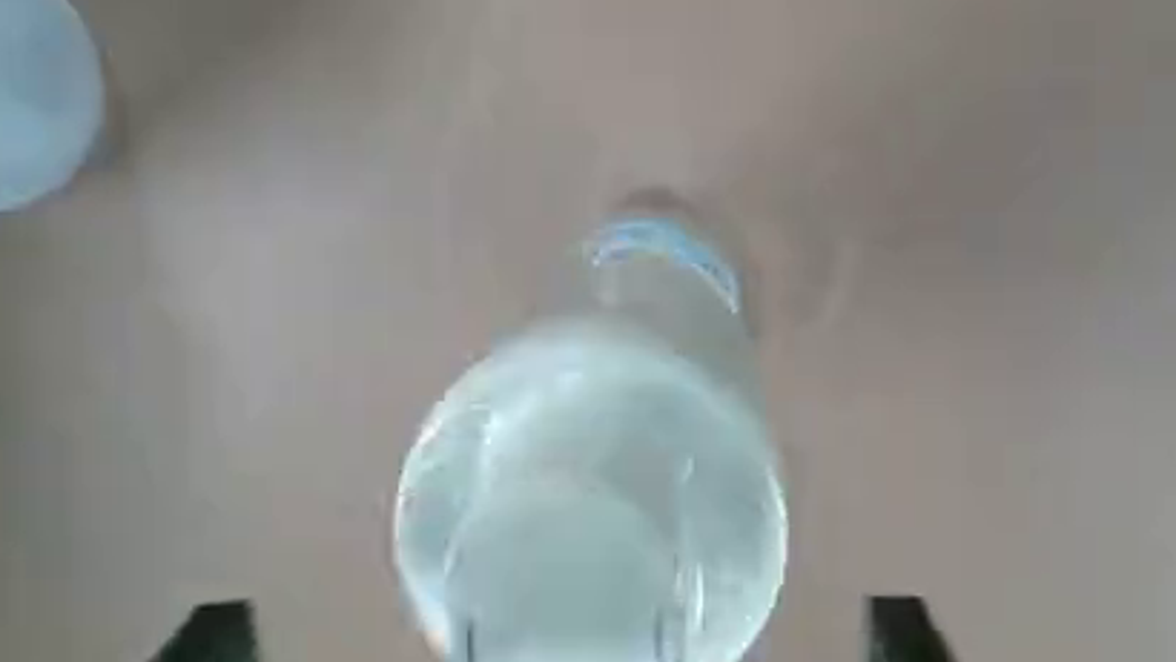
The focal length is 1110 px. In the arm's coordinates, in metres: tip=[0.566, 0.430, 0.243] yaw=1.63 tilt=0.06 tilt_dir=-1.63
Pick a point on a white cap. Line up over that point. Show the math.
White cap: at (566, 660)
Spot straight below the gripper: (571, 611)
Offset right in the image ≈ 0.000 m
Offset up in the image ≈ -0.006 m
Image right, in the arm's axes = (cos(yaw), sin(yaw)) = (cos(1.63), sin(1.63)) = (-0.059, 0.998)
Image up, in the arm's axes = (-sin(yaw), cos(yaw)) = (-0.998, -0.059)
Move = offset right × image right + offset up × image up = 0.000 × (-0.059, 0.998) + (-0.006) × (-0.998, -0.059) = (0.006, 0.000) m
New position = tip + move = (0.566, 0.430) + (0.006, 0.000) = (0.572, 0.430) m
Distance to move = √(0.006² + 0.000²) = 0.006 m
Lined up already (within 0.02 m)? 0.006 < 0.02, so yes
